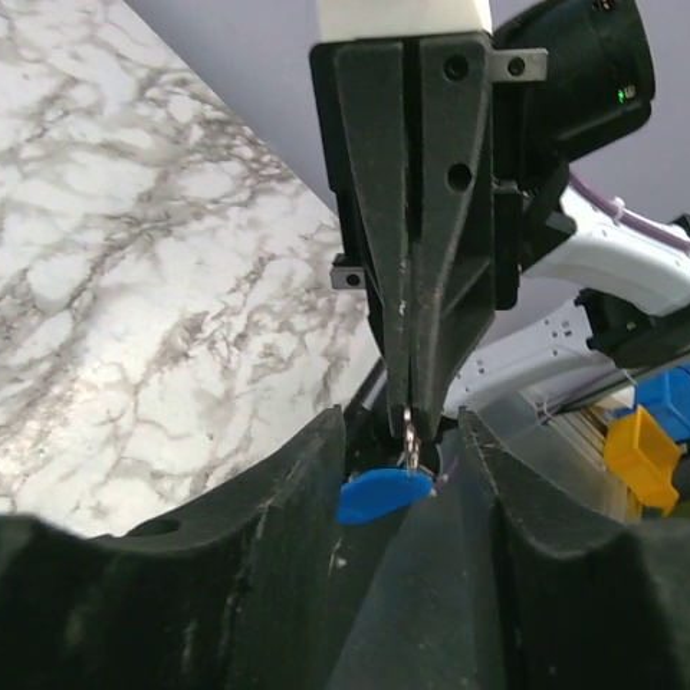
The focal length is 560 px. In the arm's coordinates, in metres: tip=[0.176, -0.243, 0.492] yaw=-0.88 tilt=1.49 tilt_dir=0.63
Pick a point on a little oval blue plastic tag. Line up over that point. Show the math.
Little oval blue plastic tag: pixel (380, 492)
Going straight down, the gripper lands at: (58, 630)
Error right in the image ≈ 0.014 m
Error up in the image ≈ -0.009 m (as if seen from straight overhead; perspective puts the point's pixel above the landing spot)
Image right, in the arm's axes = (cos(yaw), sin(yaw)) = (cos(-0.88), sin(-0.88)) = (0.637, -0.771)
Image up, in the arm's axes = (-sin(yaw), cos(yaw)) = (0.771, 0.637)
Move = error right × image right + error up × image up = 0.014 × (0.637, -0.771) + (-0.009) × (0.771, 0.637) = (0.002, -0.017) m
Target = tip + move = (0.176, -0.243) + (0.002, -0.017) = (0.178, -0.260) m
Distance to move = √(0.002² + (-0.017)²) = 0.017 m
Lined up before moving (within 0.02 m)? 0.017 < 0.02, so yes
